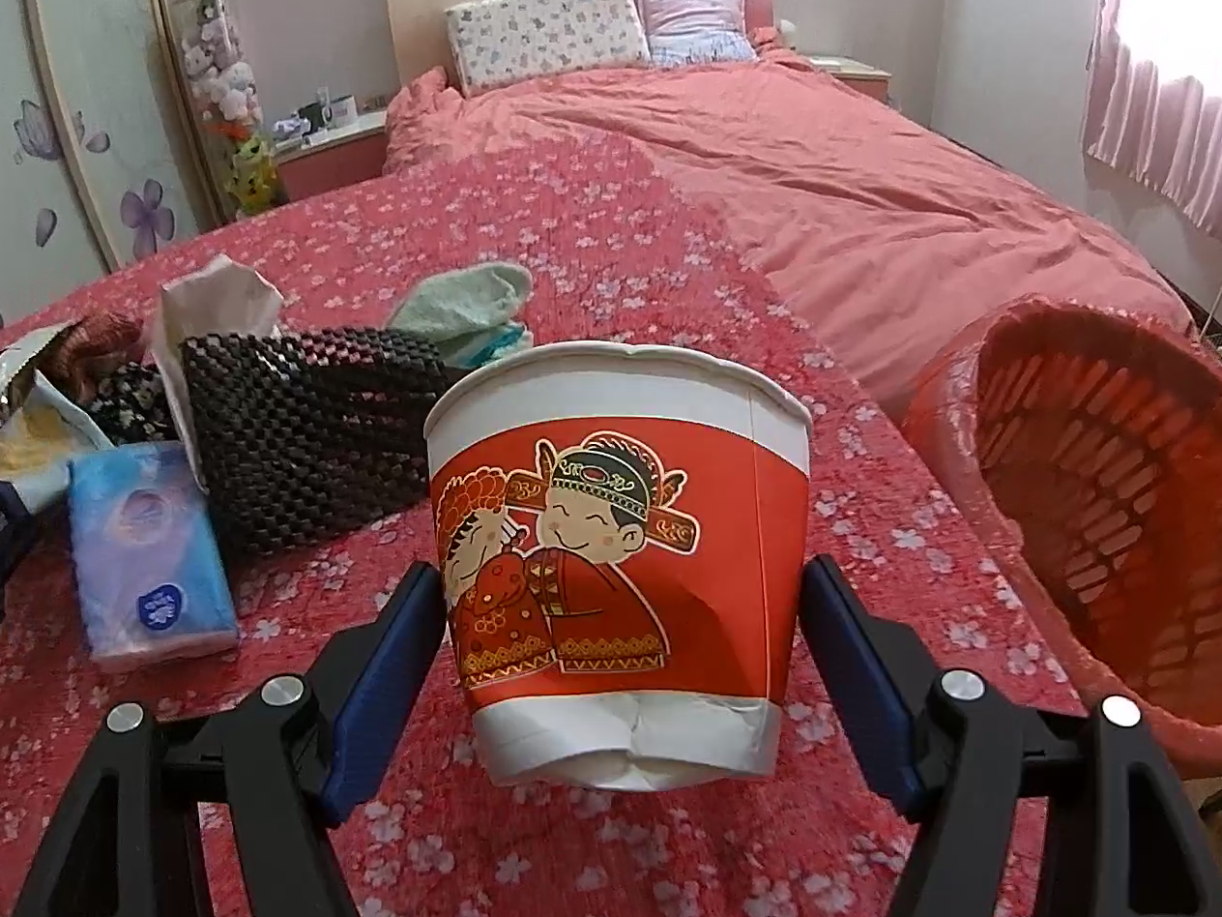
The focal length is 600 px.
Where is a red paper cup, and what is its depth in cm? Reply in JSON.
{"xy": [618, 550], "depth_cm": 9.4}
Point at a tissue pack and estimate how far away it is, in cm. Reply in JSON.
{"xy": [143, 550], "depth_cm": 13.6}
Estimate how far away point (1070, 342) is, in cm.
27.8
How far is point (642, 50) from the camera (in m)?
1.756
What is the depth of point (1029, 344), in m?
0.281
